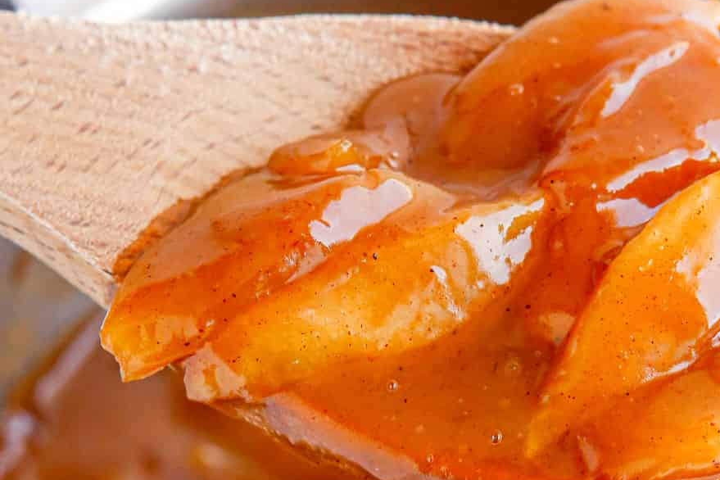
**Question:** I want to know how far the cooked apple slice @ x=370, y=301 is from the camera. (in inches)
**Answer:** Around 8.2 in.

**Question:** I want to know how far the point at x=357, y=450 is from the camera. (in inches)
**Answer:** Around 8.2 in.

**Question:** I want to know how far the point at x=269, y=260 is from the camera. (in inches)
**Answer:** Around 8.3 in.

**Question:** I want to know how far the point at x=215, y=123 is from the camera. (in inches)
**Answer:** Around 9.2 in.

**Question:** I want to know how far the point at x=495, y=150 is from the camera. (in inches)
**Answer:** Around 8.8 in.

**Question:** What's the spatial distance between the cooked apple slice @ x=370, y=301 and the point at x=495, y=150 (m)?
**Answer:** Somewhere around 0.024 m.

